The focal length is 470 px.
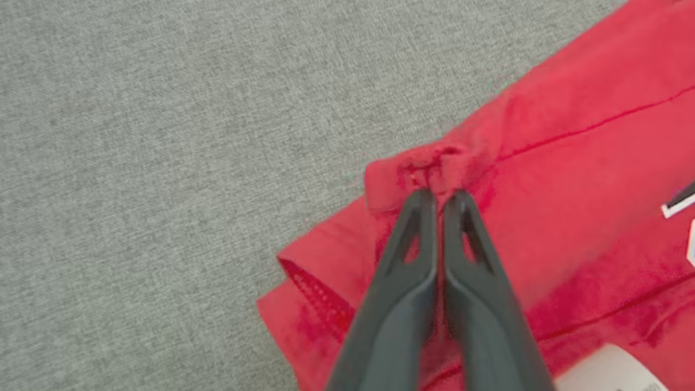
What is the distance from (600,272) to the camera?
15.3 cm

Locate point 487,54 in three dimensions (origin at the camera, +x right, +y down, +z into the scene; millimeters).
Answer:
(56, -57, 178)

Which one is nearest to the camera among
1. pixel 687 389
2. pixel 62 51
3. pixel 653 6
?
pixel 687 389

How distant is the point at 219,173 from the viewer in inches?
6.70

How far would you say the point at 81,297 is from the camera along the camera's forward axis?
0.16 metres

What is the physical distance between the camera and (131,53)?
0.18 metres

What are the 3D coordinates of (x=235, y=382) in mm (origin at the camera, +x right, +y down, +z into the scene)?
(-34, 59, 155)

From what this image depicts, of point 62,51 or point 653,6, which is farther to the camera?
point 62,51

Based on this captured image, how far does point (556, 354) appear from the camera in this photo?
0.463 feet

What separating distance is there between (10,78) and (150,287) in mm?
95

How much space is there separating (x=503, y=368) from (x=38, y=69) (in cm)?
19.3

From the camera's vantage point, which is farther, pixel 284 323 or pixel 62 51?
pixel 62 51

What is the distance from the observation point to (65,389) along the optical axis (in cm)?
15.7

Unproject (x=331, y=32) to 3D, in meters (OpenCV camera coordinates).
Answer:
(-0.006, -0.064, 0.183)

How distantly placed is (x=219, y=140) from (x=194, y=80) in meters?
0.03

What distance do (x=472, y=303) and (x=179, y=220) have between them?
12.0cm

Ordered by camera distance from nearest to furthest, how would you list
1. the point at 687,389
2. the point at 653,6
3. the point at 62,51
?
the point at 687,389 → the point at 653,6 → the point at 62,51

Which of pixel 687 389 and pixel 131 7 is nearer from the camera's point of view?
pixel 687 389

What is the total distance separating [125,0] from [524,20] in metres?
0.16

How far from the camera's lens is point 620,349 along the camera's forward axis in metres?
0.13

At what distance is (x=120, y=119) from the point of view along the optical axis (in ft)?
0.58

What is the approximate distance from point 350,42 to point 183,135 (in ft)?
0.23

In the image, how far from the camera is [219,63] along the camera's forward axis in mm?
181
